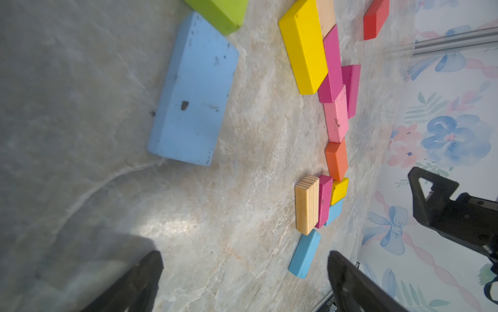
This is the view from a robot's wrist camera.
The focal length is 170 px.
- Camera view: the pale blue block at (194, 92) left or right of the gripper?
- Left.
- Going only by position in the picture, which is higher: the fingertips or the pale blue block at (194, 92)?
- The pale blue block at (194, 92).
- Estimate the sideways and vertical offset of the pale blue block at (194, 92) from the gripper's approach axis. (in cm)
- 2.3 cm left; 7.8 cm up.
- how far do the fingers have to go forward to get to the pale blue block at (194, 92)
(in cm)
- 2.0 cm.
